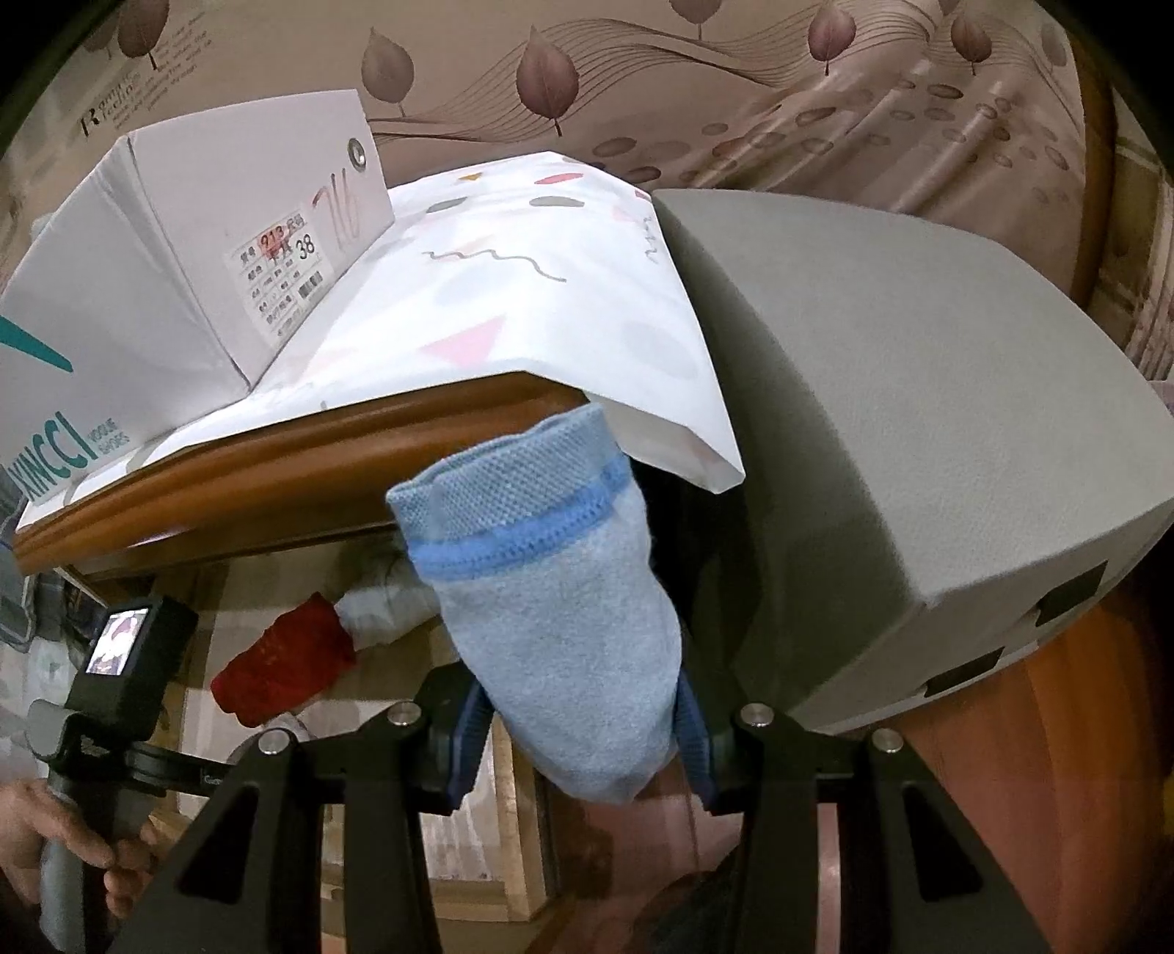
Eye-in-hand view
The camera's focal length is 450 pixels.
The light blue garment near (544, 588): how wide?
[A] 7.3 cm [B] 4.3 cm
[B]

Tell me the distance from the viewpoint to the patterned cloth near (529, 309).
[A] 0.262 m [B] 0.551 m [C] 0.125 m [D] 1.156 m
[C]

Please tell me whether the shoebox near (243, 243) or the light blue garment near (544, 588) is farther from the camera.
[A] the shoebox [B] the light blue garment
[A]

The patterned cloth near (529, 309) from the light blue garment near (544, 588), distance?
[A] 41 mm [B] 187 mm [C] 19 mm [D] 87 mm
[D]

